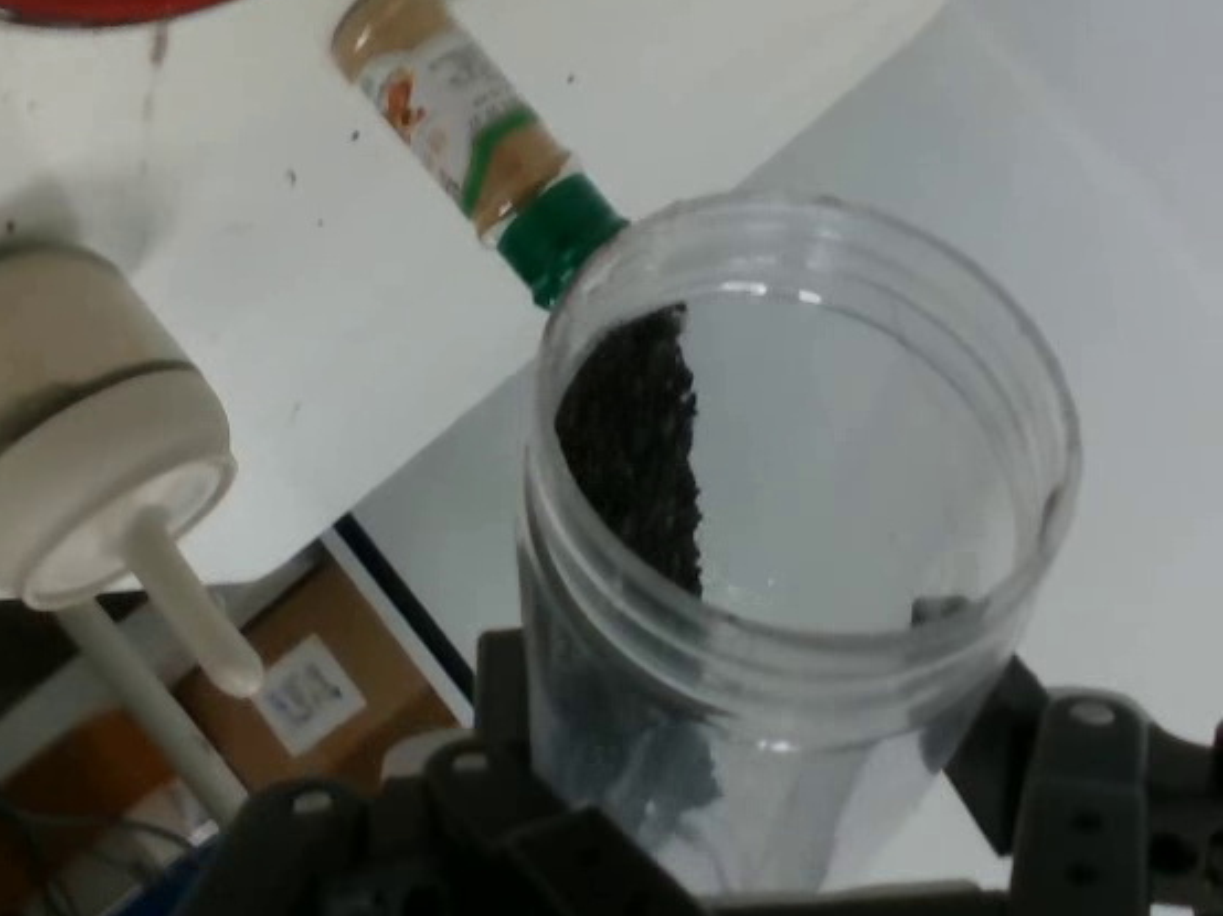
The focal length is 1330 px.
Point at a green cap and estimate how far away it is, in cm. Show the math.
Location: (568, 224)
Opposite edges: (521, 275), (601, 195)
Size in the image = √((601 − 521)² + (275 − 195)²) = 113 px
Physical size ≈ 3.1 cm
Depth = focal length × physical size / size in the image = 1330 × 3.1 / 113 = 36.5 cm
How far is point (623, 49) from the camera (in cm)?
54.6
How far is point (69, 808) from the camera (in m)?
1.312
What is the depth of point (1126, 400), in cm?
95.1
